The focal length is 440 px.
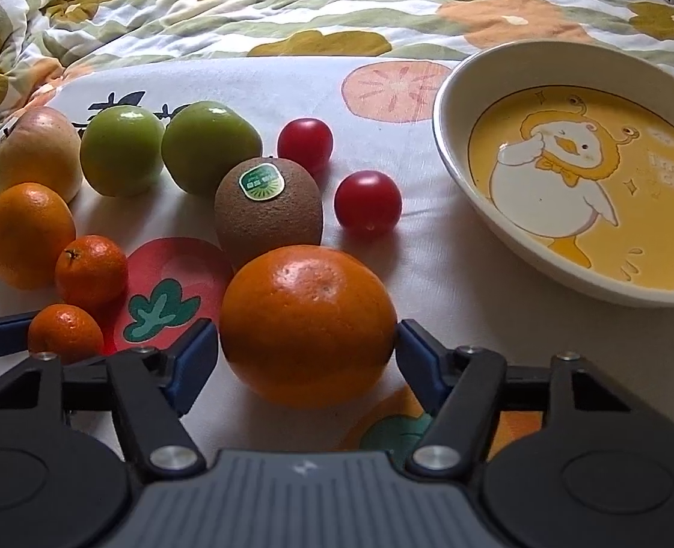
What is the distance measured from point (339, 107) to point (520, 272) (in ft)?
0.531

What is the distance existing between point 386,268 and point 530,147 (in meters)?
0.112

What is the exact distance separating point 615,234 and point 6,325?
287mm

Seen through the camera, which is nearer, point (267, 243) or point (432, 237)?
point (267, 243)

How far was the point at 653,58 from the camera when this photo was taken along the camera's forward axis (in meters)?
0.582

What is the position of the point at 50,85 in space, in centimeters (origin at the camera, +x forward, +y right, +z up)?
(81.3, -66.1, 42.2)

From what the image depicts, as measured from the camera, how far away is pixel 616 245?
18.6cm

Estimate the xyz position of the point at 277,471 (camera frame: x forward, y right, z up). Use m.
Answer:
(0.058, -0.008, -0.028)

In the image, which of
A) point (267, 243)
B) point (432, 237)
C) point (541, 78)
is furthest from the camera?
point (541, 78)

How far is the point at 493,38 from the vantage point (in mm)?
650

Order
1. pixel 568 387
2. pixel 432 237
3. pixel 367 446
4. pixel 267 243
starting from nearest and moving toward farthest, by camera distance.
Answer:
pixel 568 387 → pixel 367 446 → pixel 267 243 → pixel 432 237

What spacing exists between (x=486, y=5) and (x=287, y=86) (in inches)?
25.92

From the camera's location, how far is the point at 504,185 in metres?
0.215

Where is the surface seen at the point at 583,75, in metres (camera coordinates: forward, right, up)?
(0.249, 0.171, 0.128)

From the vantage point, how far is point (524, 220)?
20.2 centimetres

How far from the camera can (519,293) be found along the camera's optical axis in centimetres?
18.7

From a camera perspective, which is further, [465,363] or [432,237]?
[432,237]

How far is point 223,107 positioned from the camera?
0.710 ft

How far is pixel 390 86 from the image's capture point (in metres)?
0.289

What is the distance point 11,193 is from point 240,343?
0.570 feet

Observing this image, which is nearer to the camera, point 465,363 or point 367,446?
point 465,363

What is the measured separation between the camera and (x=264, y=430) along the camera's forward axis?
168 mm

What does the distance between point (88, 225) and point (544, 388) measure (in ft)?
0.850
